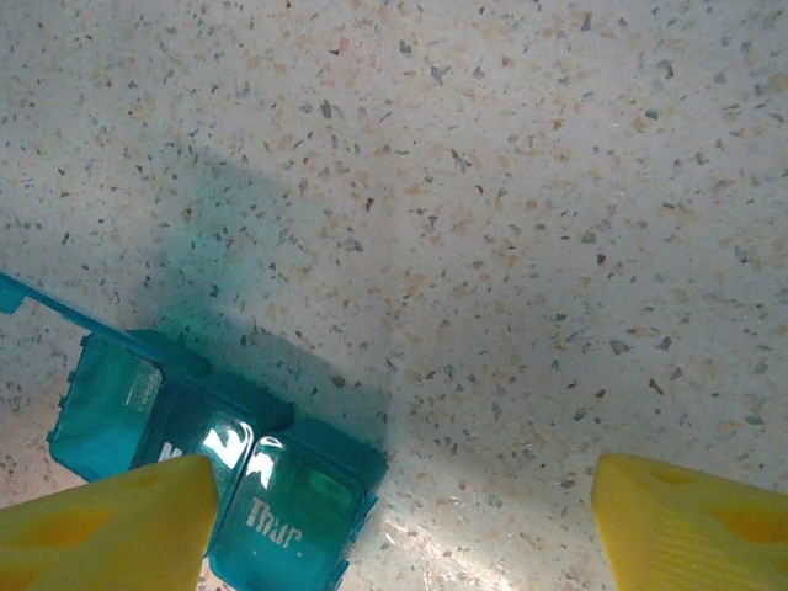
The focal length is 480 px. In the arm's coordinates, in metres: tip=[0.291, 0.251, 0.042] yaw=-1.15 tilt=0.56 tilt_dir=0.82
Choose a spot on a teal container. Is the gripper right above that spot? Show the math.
Teal container: pixel (304, 498)
Going straight down, the gripper lands at: (432, 441)
Error right in the image ≈ -0.026 m
Error up in the image ≈ -0.009 m
Image right, in the arm's axes = (cos(yaw), sin(yaw)) = (cos(-1.15), sin(-1.15)) = (0.408, -0.913)
Image up, in the arm's axes = (-sin(yaw), cos(yaw)) = (0.913, 0.408)
Move = error right * image right + error up * image up = -0.026 * (0.408, -0.913) + (-0.009) * (0.913, 0.408) = (-0.019, 0.020) m
Goal = tip + move = (0.291, 0.251) + (-0.019, 0.020) = (0.272, 0.271) m
Length of the move = sqrt((-0.019)^2 + 0.020^2) = 0.028 m
Lined up (within 0.02 m)? 0.028 >= 0.02, so no
